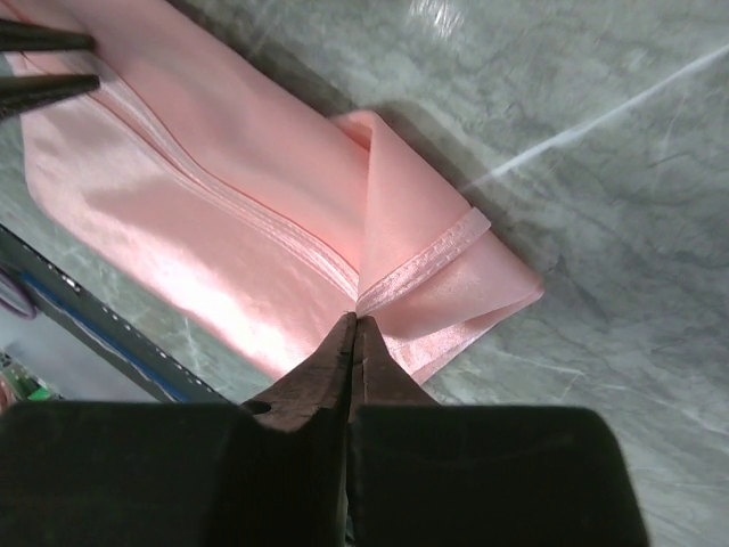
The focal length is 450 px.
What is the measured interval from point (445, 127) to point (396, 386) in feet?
0.265

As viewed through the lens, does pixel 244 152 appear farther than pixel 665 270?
Yes

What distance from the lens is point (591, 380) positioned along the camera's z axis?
165mm

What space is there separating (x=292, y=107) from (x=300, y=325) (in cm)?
11.4

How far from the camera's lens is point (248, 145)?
16.5cm

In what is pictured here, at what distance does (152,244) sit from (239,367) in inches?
4.40

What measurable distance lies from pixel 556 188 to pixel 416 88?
4.9cm

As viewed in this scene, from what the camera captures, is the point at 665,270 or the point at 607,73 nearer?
the point at 607,73

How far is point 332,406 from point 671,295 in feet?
0.362

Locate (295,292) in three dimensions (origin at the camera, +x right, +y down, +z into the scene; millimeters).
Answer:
(-37, 10, 215)

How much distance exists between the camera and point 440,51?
0.120 meters

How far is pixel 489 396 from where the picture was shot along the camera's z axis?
200 mm

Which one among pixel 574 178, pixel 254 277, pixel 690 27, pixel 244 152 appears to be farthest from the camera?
pixel 254 277

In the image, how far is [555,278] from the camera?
0.478ft

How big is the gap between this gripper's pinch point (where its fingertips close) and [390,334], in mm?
15

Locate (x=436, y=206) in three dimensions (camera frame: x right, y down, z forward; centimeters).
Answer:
(1.9, -2.0, 13.7)

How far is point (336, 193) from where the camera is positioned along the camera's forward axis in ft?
0.519

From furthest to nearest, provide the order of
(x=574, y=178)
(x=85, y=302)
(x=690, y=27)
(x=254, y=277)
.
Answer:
(x=85, y=302), (x=254, y=277), (x=574, y=178), (x=690, y=27)

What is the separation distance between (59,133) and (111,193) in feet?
0.122

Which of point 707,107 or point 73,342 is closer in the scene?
point 707,107

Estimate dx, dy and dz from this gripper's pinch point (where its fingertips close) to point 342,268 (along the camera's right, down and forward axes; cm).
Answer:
(-0.7, -2.0, 3.5)

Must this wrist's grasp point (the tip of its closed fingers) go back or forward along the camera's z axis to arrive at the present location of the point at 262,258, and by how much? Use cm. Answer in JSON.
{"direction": "forward", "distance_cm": 6.2}

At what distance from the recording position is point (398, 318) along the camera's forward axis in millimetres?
152

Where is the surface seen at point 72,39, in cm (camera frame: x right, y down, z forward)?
(-11.4, -8.8, 16.8)

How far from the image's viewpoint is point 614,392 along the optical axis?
0.536ft

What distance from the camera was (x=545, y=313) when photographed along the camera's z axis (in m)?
0.157

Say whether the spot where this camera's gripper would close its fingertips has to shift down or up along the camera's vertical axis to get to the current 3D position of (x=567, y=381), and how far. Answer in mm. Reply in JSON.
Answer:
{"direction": "down", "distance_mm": 24}
